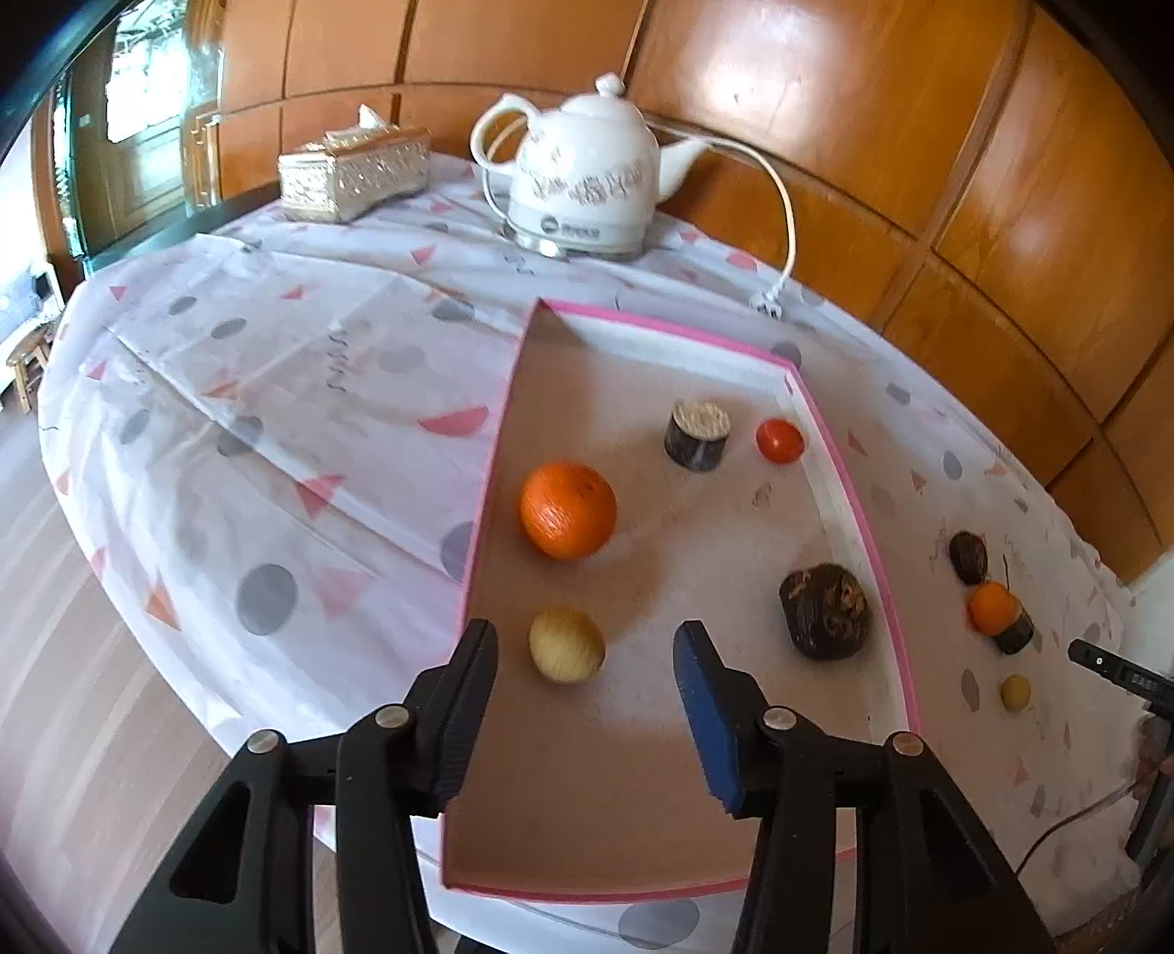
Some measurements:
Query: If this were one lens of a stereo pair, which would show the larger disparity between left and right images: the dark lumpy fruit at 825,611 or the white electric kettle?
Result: the dark lumpy fruit
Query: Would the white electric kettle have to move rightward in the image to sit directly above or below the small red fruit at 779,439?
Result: yes
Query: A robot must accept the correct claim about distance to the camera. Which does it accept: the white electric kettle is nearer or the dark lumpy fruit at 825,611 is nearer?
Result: the dark lumpy fruit is nearer
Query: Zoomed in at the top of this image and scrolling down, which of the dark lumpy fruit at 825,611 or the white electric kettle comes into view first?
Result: the white electric kettle
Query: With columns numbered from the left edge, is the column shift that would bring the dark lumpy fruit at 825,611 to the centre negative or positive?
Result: negative
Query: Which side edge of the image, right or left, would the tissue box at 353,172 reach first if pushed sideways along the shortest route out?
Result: left
